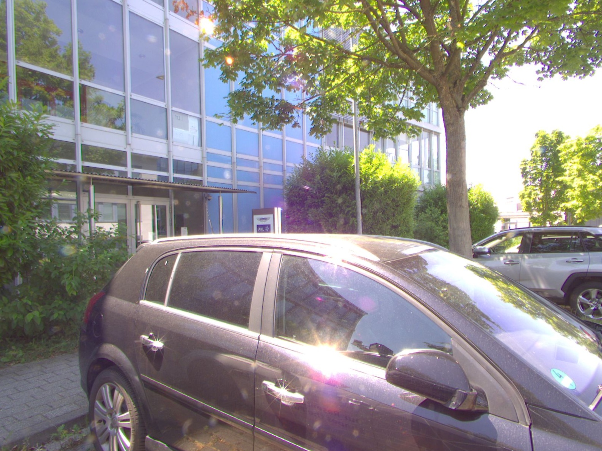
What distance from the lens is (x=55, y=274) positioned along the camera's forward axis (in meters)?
5.41

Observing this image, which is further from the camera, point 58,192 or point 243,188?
point 243,188

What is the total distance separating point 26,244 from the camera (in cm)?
428

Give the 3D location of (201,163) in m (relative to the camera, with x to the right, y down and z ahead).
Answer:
(-3.07, -1.84, 11.59)

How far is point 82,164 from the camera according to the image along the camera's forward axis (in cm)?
878

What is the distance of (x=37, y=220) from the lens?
5.10 meters

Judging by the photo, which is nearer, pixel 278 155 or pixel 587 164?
pixel 278 155

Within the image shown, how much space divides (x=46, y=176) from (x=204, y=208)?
6.64 m

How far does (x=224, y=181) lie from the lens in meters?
12.2

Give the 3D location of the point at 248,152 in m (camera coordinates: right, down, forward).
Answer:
(-1.85, -2.48, 13.08)

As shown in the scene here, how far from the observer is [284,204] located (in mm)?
12969

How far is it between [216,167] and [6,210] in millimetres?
7876

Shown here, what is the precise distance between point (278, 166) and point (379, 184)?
467 centimetres

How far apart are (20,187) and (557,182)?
29.7 metres

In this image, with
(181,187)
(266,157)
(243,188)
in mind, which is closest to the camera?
(181,187)

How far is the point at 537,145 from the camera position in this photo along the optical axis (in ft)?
82.1

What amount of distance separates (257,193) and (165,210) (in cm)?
389

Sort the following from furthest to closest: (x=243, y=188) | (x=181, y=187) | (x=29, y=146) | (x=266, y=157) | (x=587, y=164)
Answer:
(x=587, y=164)
(x=266, y=157)
(x=243, y=188)
(x=181, y=187)
(x=29, y=146)

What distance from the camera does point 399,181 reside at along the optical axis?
11.5 metres

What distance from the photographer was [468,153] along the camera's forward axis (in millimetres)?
5067

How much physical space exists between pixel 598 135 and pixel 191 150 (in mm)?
21103

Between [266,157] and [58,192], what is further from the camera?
[266,157]

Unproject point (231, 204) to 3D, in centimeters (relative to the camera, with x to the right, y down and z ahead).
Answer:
(-232, -67, 1246)
